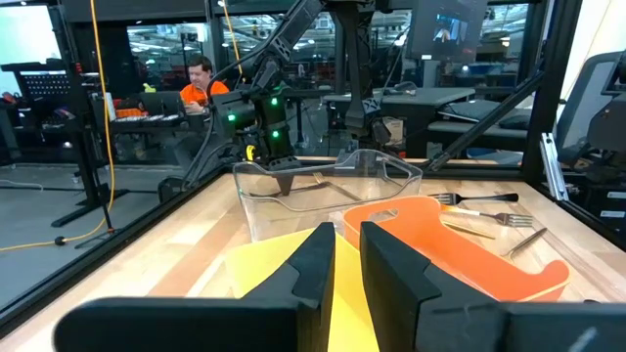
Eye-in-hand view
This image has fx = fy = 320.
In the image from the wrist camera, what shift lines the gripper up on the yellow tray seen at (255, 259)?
left by 3.1 in, down by 6.0 in
